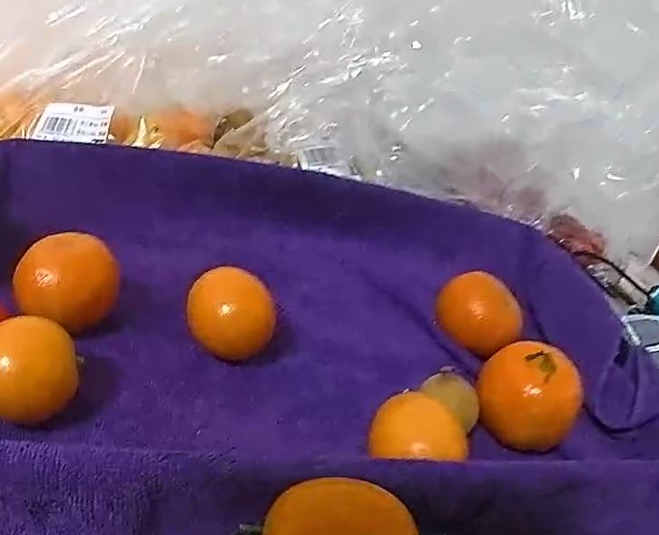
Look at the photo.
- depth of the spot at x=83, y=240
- Approximately 0.195 m
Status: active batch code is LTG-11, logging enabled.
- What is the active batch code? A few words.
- LTG-11
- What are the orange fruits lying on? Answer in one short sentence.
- They are lying on a purple cloth.
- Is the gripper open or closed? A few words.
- Can't tell, no gripper visible
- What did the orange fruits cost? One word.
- Unknown
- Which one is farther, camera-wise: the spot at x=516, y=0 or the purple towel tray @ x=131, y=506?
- The spot at x=516, y=0
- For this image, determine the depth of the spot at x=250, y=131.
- Approximately 0.335 m
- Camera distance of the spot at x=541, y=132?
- Approximately 0.328 m
